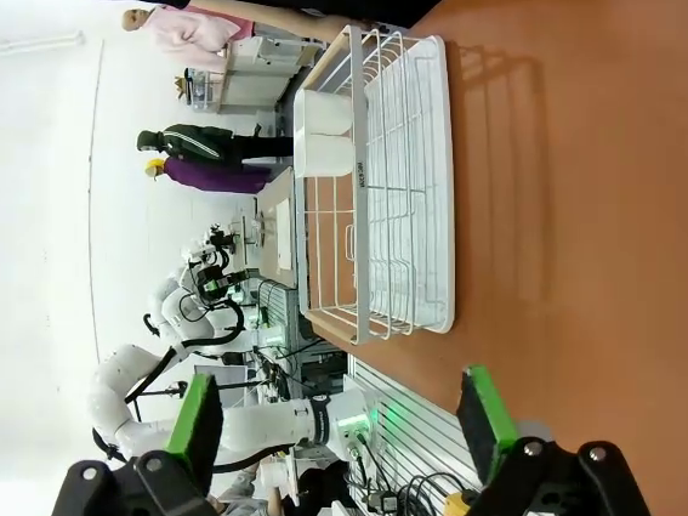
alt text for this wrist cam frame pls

A sideways view of a dish rack on a brown tabletop, with gripper fingers at the edge and robot arms and clothed figures behind.

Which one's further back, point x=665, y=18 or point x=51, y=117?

point x=51, y=117

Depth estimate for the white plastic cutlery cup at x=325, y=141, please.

2.4 feet

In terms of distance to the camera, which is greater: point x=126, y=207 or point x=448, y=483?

point x=126, y=207

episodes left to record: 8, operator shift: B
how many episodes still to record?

8 episodes

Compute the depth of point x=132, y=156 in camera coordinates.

11.2 feet

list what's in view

A dish rack with white containers on its side, a brown table, green and black gripper fingers, white robot arms, cables and some clothed figures in the background.

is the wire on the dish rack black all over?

No, the rack's wire is white.

